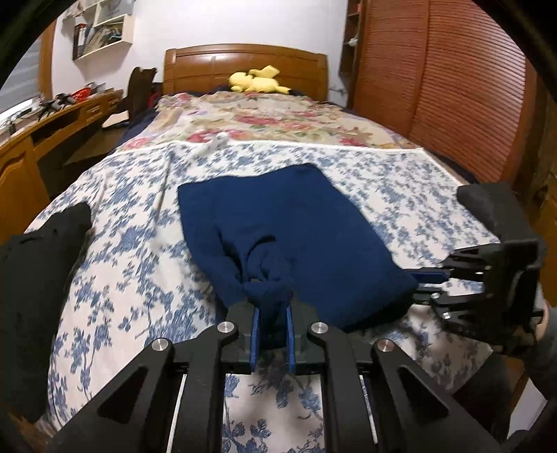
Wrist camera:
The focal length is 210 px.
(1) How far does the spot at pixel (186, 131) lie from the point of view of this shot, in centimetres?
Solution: That's 66.7 cm.
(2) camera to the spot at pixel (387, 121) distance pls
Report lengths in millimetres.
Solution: 1102 mm or so.
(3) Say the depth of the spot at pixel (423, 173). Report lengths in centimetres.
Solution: Close to 59.4 cm.
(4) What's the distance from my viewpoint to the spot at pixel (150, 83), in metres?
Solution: Its depth is about 0.968 m.
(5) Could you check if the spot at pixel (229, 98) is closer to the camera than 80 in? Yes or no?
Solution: yes
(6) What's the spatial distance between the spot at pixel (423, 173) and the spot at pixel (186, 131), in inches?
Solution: The distance is about 33.5 in.
